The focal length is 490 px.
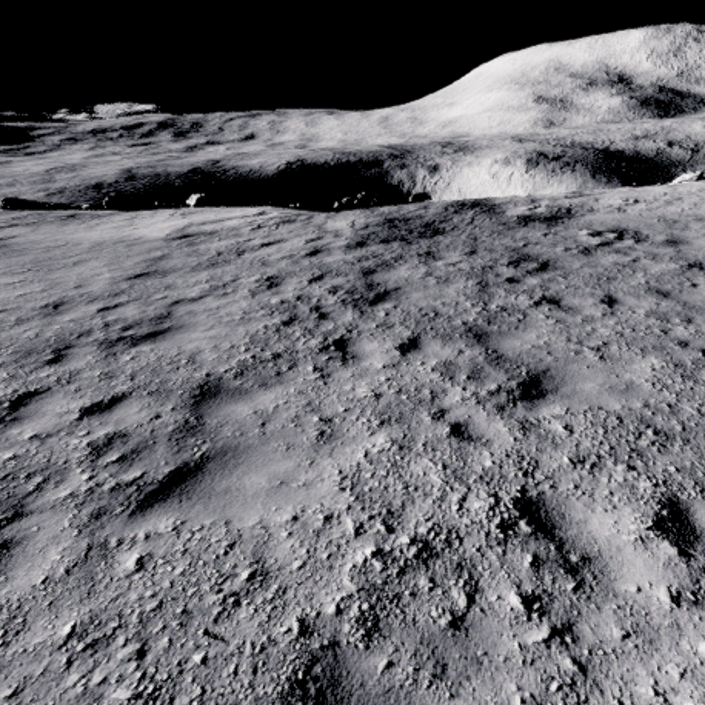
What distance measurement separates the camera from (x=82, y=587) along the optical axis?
3485 mm

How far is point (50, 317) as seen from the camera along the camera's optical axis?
886 cm

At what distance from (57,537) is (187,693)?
1.82 metres

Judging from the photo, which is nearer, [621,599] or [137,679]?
[137,679]

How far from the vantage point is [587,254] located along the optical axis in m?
11.6

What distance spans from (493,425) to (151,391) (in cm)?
412

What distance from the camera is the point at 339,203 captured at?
24150 mm

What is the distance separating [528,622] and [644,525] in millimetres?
1387

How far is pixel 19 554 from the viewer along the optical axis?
377 centimetres

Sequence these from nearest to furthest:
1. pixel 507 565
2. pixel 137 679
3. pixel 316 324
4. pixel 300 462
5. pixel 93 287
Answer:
pixel 137 679 → pixel 507 565 → pixel 300 462 → pixel 316 324 → pixel 93 287

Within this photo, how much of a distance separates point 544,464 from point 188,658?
3.28m

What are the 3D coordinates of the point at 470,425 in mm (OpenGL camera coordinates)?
(1271, -774, -5330)

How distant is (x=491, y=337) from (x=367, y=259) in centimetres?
538

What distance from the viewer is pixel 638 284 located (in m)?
9.53

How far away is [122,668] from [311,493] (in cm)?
183

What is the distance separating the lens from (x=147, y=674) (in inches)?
114

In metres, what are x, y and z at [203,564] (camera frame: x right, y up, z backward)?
(-1.07, -1.52, -3.66)

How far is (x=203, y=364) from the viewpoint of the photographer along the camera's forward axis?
22.9 feet

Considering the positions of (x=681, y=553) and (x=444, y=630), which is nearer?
(x=444, y=630)

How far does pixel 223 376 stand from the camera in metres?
6.62

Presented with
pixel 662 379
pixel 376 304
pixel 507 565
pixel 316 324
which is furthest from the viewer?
pixel 376 304

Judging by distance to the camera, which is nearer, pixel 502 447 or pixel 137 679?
pixel 137 679

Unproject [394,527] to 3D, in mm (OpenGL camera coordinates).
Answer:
(339, -1372, -3979)
